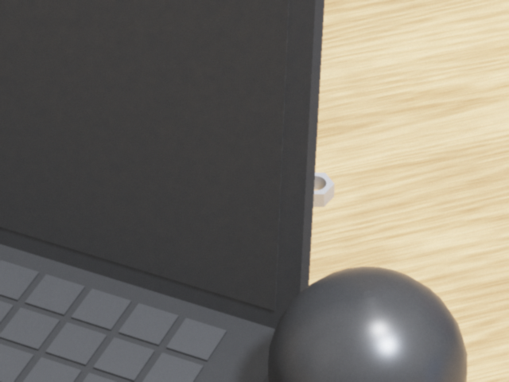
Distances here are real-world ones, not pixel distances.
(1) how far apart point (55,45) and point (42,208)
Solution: approximately 2.8 inches
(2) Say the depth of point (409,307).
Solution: approximately 27.1 inches
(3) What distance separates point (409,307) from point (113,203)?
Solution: approximately 5.0 inches
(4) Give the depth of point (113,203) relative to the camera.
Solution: approximately 29.8 inches
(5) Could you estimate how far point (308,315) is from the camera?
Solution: approximately 27.3 inches
